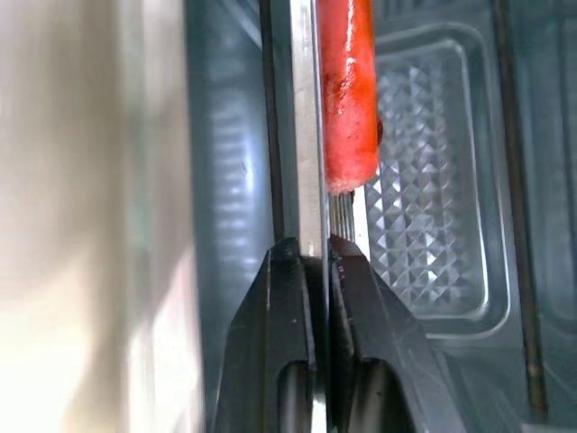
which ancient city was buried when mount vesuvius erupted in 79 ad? pompeii was buried by that eruption, along with nearby towns like herculaneum.
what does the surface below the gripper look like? it's a shiny grey surface with a raised pattern of little bumps on part of it.
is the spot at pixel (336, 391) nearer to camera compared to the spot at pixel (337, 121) Yes.
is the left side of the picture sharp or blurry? pretty blurry
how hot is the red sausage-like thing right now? can't tell from a photo
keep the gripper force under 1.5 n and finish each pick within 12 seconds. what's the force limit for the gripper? the gripper force should stay under 1.5 n.
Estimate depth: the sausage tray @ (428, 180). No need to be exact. Approx. 0.31m.
